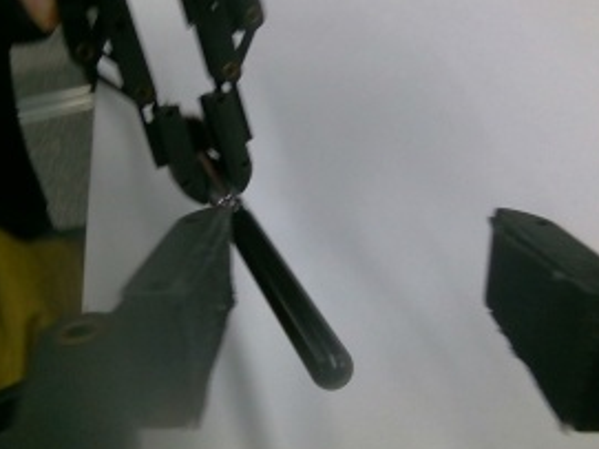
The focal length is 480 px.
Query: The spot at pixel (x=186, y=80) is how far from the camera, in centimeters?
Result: 36.2 cm
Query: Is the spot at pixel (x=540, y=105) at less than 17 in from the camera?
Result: Yes
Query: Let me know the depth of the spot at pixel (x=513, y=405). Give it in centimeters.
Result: 21.7 cm
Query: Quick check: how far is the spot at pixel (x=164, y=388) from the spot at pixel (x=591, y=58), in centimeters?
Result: 39.7 cm
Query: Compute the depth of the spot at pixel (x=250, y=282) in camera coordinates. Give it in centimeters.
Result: 26.2 cm
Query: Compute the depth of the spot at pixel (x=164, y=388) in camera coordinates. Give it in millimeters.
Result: 73 mm
